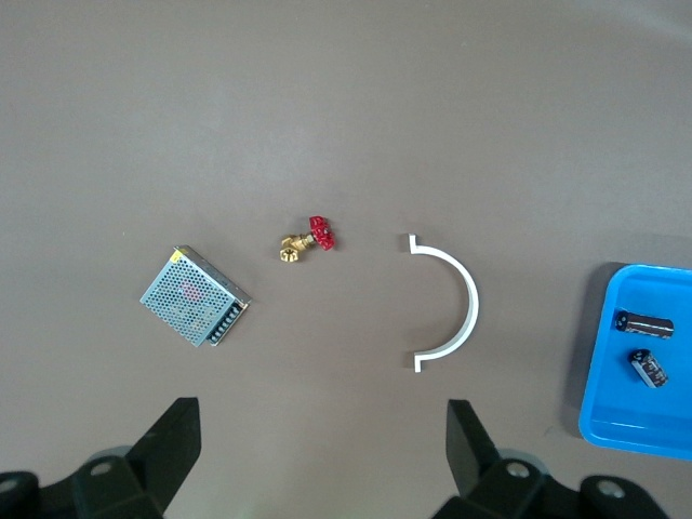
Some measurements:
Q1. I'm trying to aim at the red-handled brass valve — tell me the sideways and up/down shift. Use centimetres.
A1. left by 6.7 centimeters, up by 5.3 centimeters

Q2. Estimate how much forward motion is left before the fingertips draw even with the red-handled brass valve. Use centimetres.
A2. 42.8 centimeters

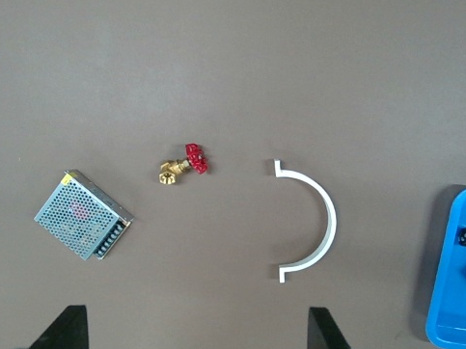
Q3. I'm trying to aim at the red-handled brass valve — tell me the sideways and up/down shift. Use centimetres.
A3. left by 6.7 centimeters, up by 5.3 centimeters

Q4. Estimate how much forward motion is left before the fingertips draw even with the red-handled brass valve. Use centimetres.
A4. 42.8 centimeters

